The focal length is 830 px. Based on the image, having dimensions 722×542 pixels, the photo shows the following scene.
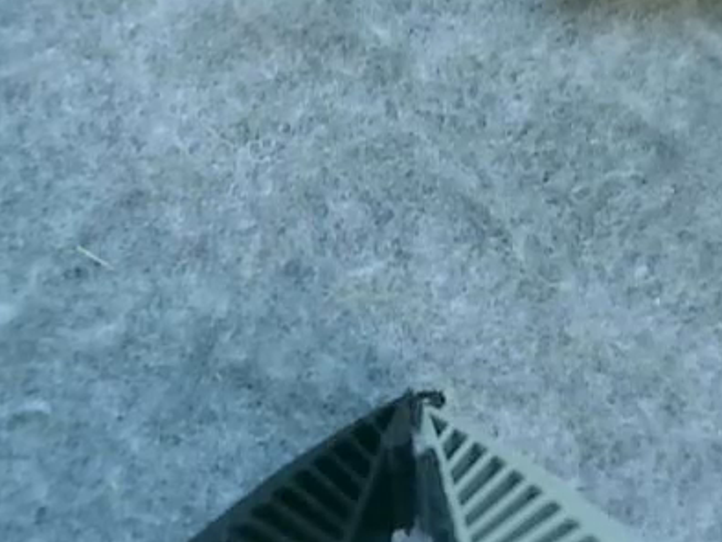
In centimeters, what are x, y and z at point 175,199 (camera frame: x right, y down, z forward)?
(-3.1, -1.2, 14.2)

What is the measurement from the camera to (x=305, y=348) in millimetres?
135

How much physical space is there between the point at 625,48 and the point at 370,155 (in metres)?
0.045

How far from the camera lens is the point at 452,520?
96mm

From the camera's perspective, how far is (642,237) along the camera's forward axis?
13.0 centimetres

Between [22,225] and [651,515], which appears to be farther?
[22,225]

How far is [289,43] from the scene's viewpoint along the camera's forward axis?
0.468ft

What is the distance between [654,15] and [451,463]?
0.266ft

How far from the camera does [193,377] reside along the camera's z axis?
0.450ft

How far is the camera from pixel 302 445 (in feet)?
0.436

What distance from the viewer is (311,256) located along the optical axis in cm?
13.7

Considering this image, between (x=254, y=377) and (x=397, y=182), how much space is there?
3.9cm

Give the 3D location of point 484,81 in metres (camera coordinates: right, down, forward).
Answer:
(0.020, -0.031, 0.137)

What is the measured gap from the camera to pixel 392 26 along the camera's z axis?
14.1 cm

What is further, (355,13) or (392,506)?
(355,13)

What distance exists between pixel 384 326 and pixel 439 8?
0.177ft

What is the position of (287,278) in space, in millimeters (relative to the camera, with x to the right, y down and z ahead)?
(-12, 1, 137)

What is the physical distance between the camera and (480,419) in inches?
5.09

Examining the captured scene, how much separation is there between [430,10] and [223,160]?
4.3cm
